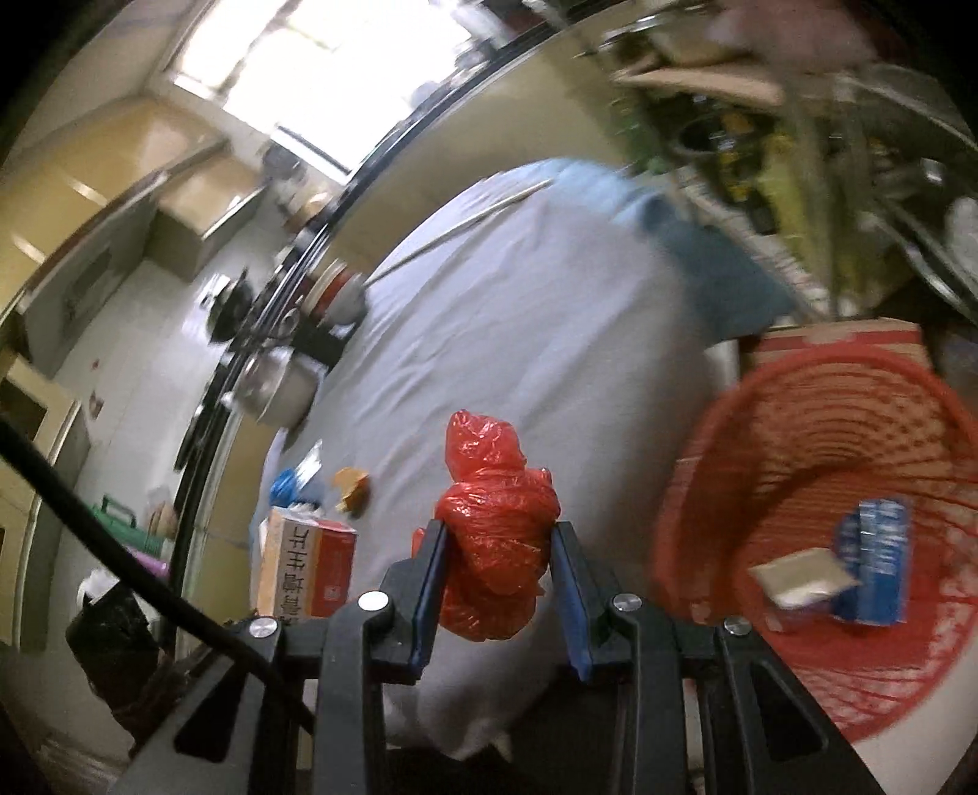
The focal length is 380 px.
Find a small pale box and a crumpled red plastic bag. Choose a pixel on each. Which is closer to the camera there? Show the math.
Small pale box: at (801, 581), depth ≈ 17.2 cm
Crumpled red plastic bag: at (496, 539), depth ≈ 10.6 cm
Depths: 10.6 < 17.2
Closer to the camera: crumpled red plastic bag
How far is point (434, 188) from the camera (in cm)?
133.5
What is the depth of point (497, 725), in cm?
20.8
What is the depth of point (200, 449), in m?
0.732
